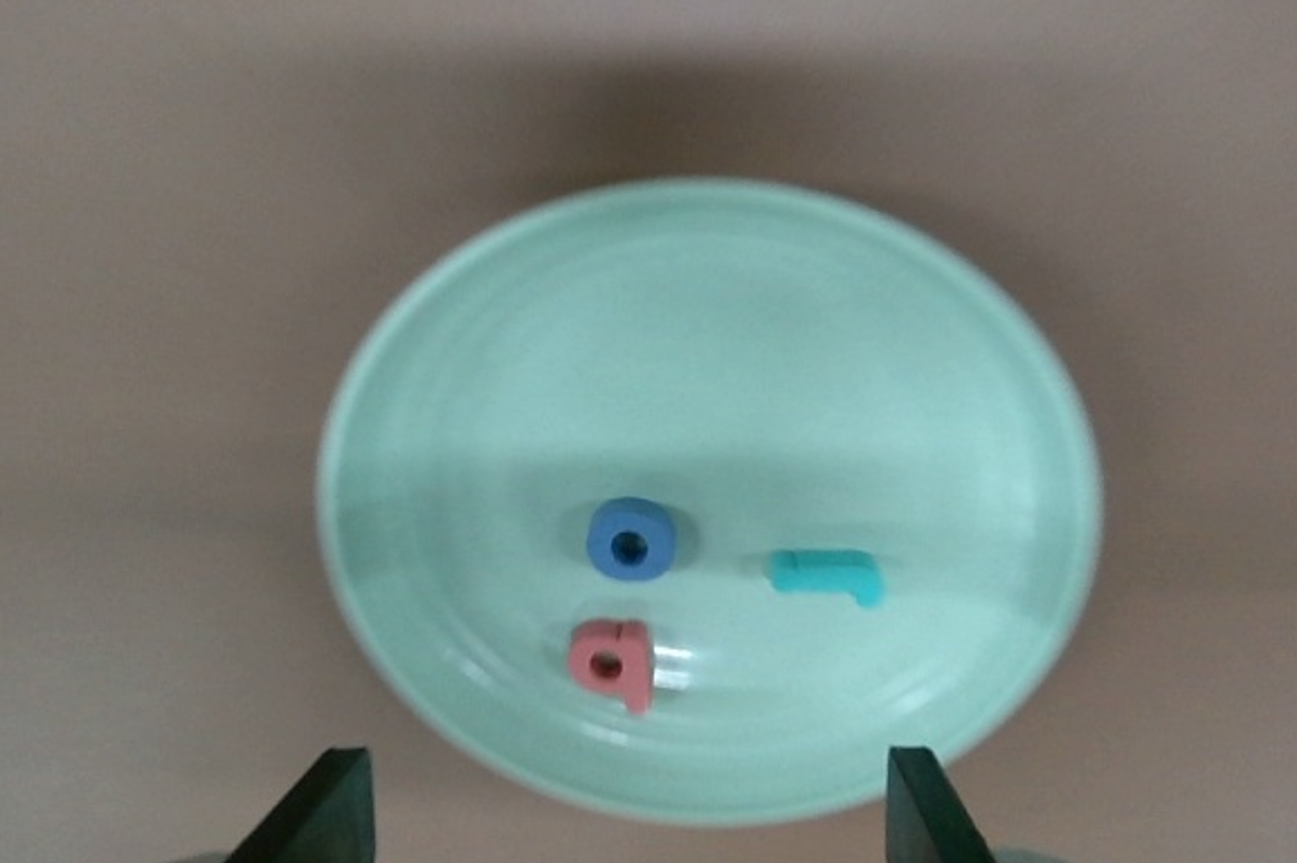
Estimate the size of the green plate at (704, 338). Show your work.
Real span ≈ 19.9 cm
Edge pixels: (318, 502), (1100, 502)
Span in pixels = 1100 - 318 = 782 px
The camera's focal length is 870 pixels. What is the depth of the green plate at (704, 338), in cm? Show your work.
Distance from the camera = focal length × real span / span in pixels = 870 × 19.9 / 782 = 22.1 cm
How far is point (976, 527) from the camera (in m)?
0.242
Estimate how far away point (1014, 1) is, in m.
0.190
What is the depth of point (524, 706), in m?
0.274
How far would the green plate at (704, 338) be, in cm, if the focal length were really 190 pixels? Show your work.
Distance from the camera = focal length × real span / span in pixels = 190 × 19.9 / 782 = 4.8 cm
